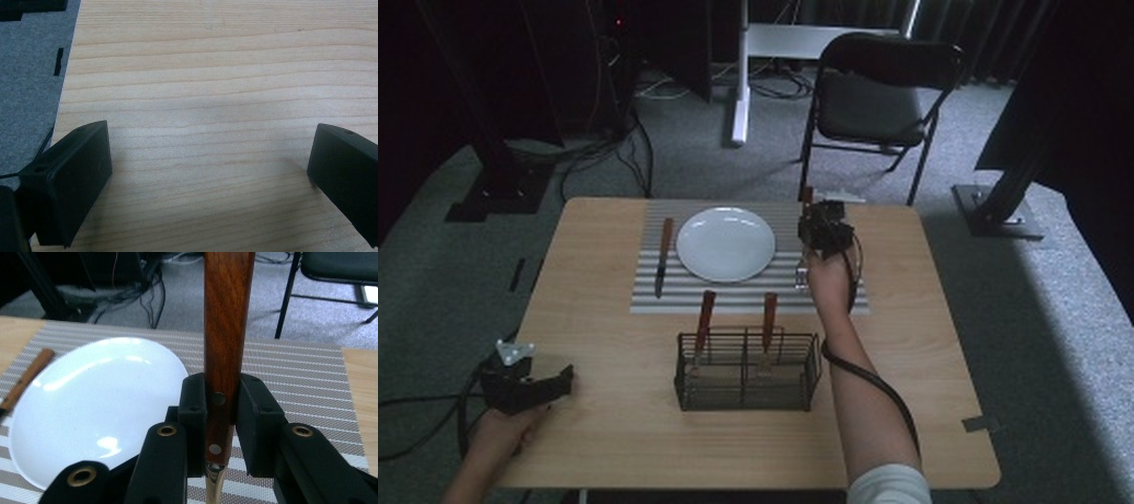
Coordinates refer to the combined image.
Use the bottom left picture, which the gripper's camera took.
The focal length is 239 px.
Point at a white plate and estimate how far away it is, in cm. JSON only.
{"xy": [91, 404], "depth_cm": 28.1}
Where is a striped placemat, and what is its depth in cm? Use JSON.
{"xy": [304, 384], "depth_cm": 27.9}
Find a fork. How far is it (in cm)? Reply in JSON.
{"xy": [227, 334], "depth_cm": 8.1}
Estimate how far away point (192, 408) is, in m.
0.077
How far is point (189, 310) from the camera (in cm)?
137.3
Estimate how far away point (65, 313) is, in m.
1.376
